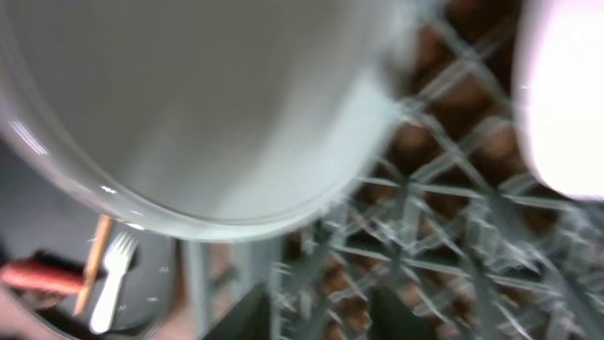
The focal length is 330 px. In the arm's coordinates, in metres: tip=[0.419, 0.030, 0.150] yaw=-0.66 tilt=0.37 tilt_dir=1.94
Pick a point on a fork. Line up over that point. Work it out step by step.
Fork: at (119, 252)
Going straight down, the gripper lands at: (386, 187)
Error right in the picture ~ -0.290 m
Error up in the picture ~ -0.107 m
Picture right, in the arm's axes = (cos(yaw), sin(yaw)) = (cos(-0.66), sin(-0.66)) = (0.790, -0.613)
Picture up, in the arm's axes = (-sin(yaw), cos(yaw)) = (0.613, 0.790)
Move = error right * picture right + error up * picture up = -0.290 * (0.790, -0.613) + (-0.107) * (0.613, 0.790) = (-0.295, 0.093) m
New position = tip + move = (0.419, 0.030) + (-0.295, 0.093) = (0.124, 0.123) m
Length of the move = sqrt((-0.295)**2 + 0.093**2) = 0.309 m
Lined up before moving (within 0.02 m)? 0.309 >= 0.02, so no
